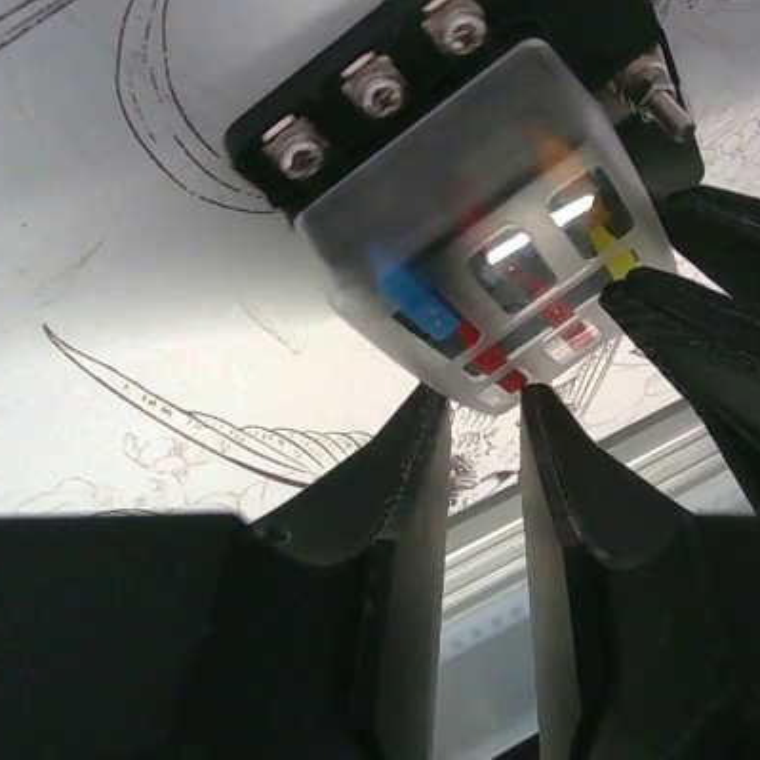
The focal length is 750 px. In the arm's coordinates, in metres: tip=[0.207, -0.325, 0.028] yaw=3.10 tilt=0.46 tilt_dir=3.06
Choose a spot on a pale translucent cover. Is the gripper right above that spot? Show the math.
Pale translucent cover: pixel (467, 246)
Spot straight below the gripper: (461, 395)
Error right in the image ≈ 0.002 m
Error up in the image ≈ 0.043 m
Image right, in the arm's axes = (cos(yaw), sin(yaw)) = (cos(3.10), sin(3.10)) = (-0.999, 0.042)
Image up, in the arm's axes = (-sin(yaw), cos(yaw)) = (-0.042, -0.999)
Move = error right × image right + error up × image up = 0.002 × (-0.999, 0.042) + 0.043 × (-0.042, -0.999) = (-0.004, -0.043) m
Goal = tip + move = (0.207, -0.325) + (-0.004, -0.043) = (0.203, -0.368) m
Length of the move = √((-0.004)² + (-0.043)²) = 0.043 m
Lined up (within 0.02 m)? 0.043 ≥ 0.02, so no
